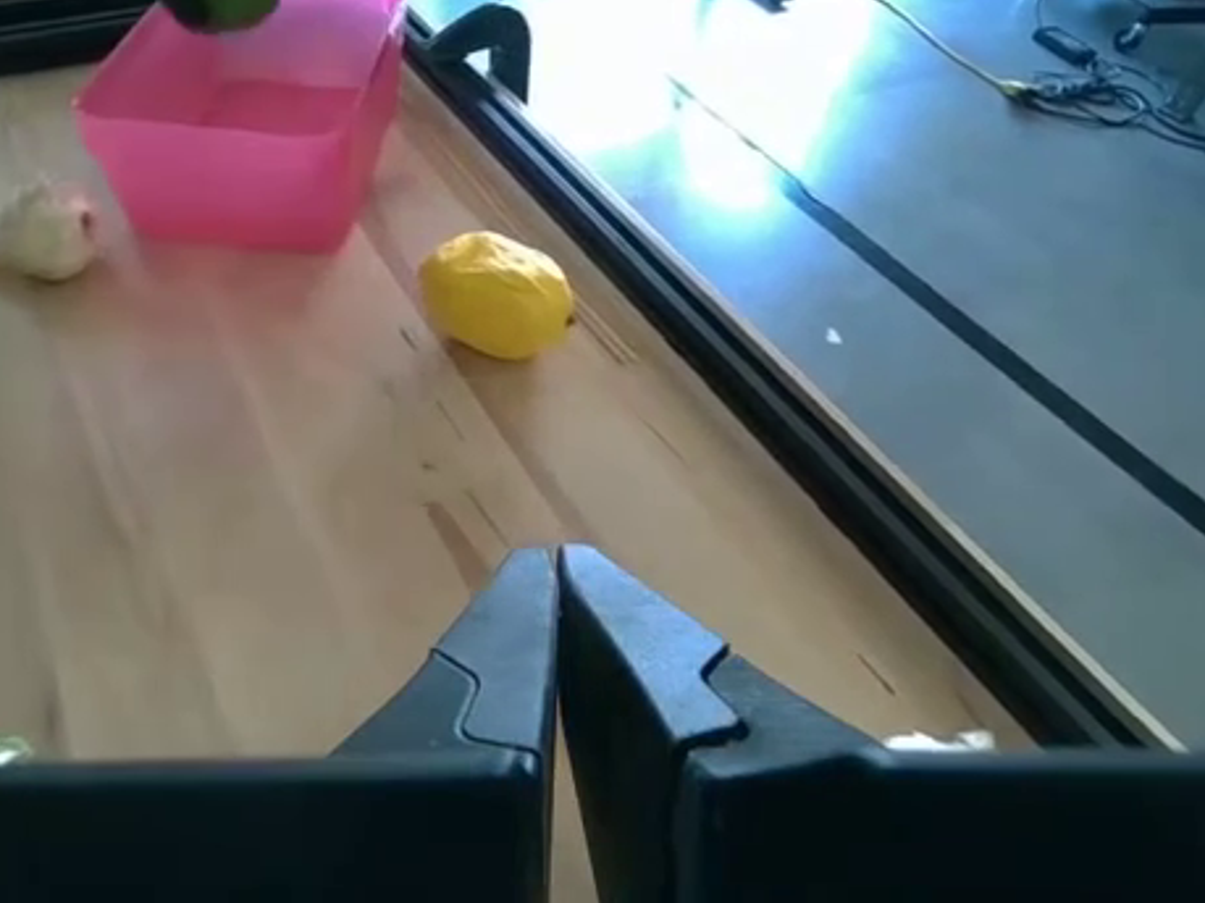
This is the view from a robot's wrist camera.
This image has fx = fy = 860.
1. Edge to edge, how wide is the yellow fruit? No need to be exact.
64 mm
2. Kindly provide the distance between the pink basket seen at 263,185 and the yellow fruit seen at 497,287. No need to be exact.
125 mm
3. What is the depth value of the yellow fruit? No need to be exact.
347 mm
